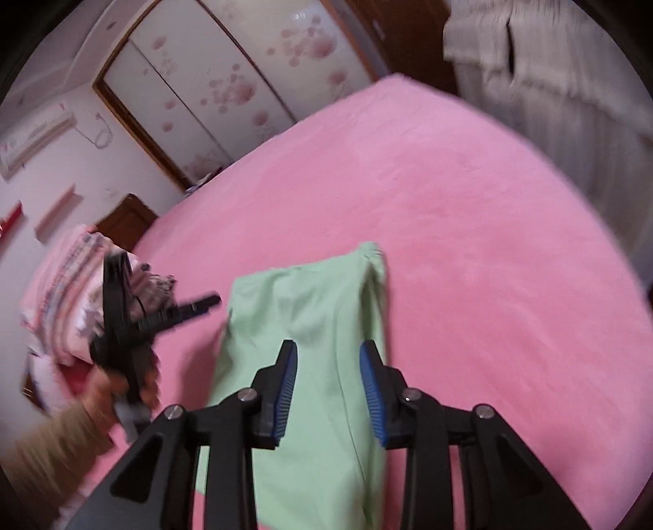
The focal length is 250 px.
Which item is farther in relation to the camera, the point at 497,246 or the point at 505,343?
the point at 497,246

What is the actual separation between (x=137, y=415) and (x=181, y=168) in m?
2.556

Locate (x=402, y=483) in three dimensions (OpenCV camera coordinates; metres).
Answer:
(0.053, 0.141, 0.129)

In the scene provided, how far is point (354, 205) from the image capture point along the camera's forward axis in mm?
343

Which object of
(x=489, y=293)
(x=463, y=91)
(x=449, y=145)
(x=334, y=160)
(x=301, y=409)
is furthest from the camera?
(x=463, y=91)

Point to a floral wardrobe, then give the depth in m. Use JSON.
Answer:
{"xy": [212, 90], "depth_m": 1.412}

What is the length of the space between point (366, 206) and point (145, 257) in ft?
4.791

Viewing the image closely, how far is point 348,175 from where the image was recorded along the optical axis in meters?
0.411

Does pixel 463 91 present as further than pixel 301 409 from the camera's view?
Yes

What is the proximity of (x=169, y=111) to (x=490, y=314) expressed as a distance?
256.7 cm

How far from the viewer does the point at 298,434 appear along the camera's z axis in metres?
0.186

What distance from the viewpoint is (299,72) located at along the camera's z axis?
1.345 metres

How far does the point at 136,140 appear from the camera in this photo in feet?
5.298

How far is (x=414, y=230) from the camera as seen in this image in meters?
0.255

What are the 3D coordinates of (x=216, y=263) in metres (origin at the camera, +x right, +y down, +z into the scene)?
(-0.237, -0.042, 0.500)

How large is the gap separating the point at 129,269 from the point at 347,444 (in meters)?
0.325

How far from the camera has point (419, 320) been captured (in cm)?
19.7

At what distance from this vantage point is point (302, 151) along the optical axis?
0.675 metres
